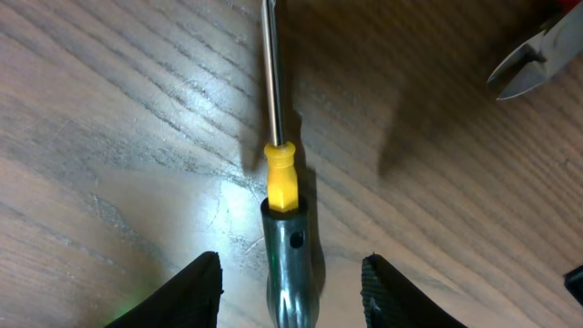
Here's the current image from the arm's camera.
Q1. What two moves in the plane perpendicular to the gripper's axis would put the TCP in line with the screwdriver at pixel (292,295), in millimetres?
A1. 1 right, then 26 down

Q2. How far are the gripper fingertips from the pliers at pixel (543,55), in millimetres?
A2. 98

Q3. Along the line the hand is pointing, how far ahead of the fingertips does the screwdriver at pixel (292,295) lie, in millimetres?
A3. 12

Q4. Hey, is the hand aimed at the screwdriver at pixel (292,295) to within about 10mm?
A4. Nope

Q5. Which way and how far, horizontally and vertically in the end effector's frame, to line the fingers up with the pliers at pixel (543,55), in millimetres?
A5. 73 right, then 63 up

